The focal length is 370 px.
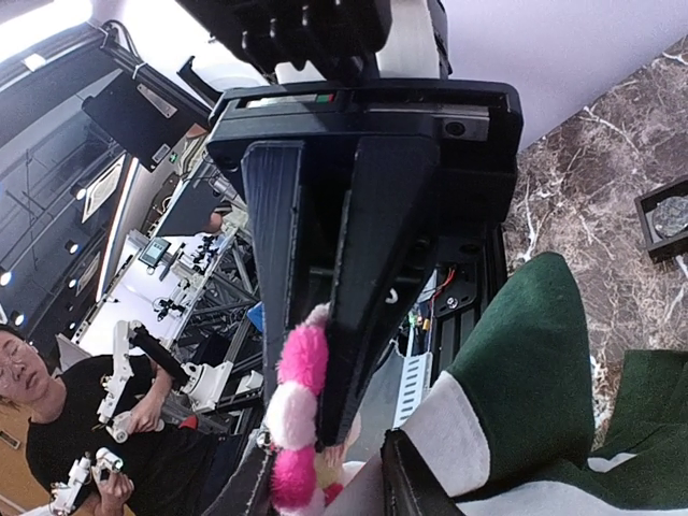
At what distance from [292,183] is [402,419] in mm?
380

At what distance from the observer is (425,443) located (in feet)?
0.371

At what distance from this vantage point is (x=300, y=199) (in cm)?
9.3

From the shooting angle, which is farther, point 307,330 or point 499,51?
point 499,51

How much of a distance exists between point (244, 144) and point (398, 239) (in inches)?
2.05

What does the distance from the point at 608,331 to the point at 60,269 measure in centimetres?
558.6

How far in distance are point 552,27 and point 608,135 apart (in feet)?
0.600

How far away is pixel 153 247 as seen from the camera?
3.228 metres

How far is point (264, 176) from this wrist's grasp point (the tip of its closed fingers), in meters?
0.076

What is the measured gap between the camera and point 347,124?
9.3 cm

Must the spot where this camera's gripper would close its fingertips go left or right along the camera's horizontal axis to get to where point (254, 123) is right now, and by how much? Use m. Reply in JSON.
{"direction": "left", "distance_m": 0.024}

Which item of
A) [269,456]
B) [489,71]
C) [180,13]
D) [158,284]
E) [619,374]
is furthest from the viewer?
[158,284]

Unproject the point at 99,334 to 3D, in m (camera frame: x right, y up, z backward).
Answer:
(-2.031, -0.656, -2.700)

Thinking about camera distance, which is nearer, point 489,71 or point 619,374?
point 619,374

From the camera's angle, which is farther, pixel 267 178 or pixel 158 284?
pixel 158 284

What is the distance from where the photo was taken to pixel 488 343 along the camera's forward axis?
128 mm

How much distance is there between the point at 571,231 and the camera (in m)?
0.352

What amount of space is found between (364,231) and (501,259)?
1.313 ft

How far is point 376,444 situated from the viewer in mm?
406

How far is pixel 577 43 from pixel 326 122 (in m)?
0.543

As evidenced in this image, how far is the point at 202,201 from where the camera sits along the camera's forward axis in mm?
954

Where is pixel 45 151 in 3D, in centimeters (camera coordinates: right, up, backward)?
(-342.8, 128.2, -331.7)

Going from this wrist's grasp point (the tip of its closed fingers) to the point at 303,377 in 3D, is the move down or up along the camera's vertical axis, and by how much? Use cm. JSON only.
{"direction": "up", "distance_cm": 2.7}

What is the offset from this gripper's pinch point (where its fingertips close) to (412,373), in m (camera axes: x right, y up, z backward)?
(0.097, -0.090, -0.343)

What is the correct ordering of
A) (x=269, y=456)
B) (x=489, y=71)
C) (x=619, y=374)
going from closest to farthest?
(x=269, y=456) < (x=619, y=374) < (x=489, y=71)

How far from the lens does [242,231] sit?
3750 millimetres

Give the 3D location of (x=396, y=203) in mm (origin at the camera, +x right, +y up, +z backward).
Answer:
(15, 13, -85)
